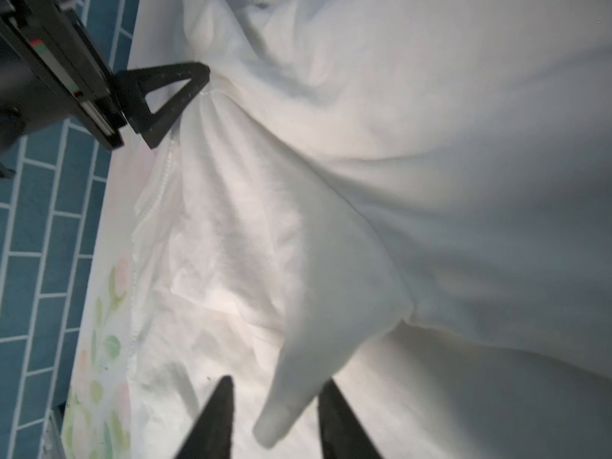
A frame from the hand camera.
[request] Is the cloth seen at [394, 163] to the gripper's left or to its right?
[reply] right
[request] How far ahead of the fingertips, along the approach axis, is the cloth seen at [394, 163]? (in cm)
[reply] 5.7
